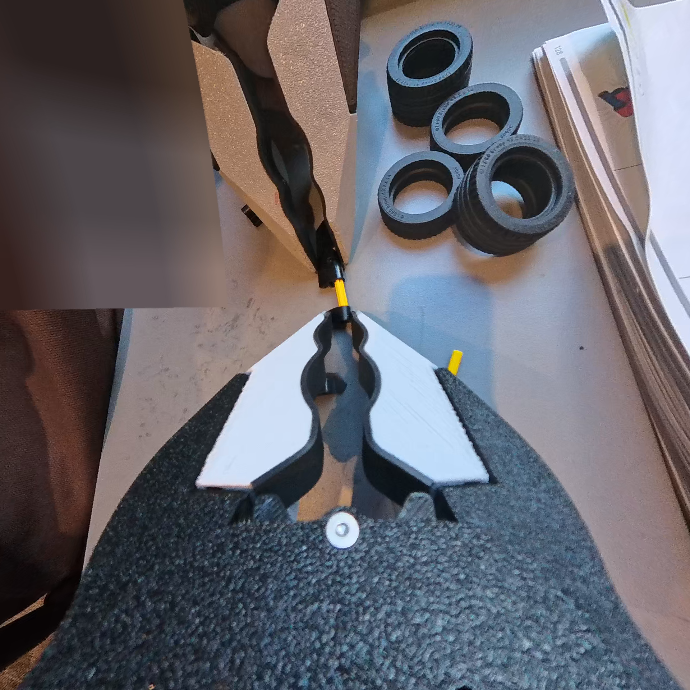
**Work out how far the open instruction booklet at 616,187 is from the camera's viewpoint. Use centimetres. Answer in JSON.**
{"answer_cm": 11.5}

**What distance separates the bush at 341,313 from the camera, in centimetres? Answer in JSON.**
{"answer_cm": 14.9}

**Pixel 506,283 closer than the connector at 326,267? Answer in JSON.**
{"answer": true}

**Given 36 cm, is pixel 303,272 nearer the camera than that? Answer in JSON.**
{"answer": true}

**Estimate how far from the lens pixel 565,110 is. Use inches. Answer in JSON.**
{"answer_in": 5.2}

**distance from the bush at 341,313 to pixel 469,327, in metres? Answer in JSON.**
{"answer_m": 0.062}

